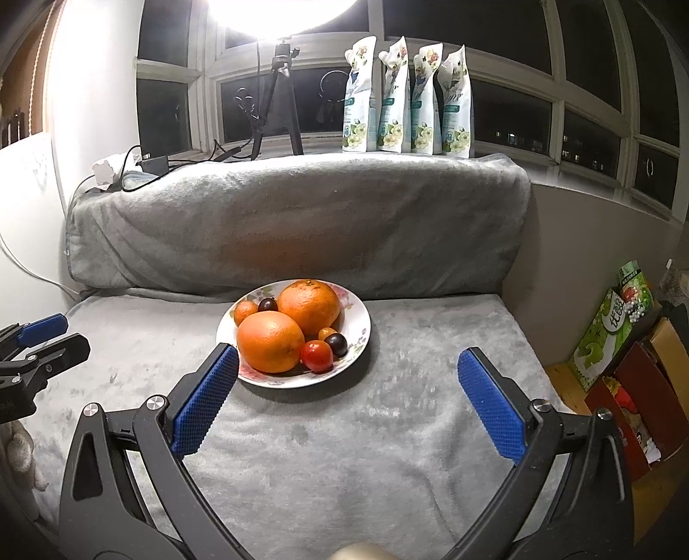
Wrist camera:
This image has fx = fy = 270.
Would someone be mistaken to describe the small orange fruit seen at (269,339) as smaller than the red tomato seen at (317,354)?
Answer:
yes
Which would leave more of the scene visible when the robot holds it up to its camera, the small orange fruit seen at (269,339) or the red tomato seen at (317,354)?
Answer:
the red tomato
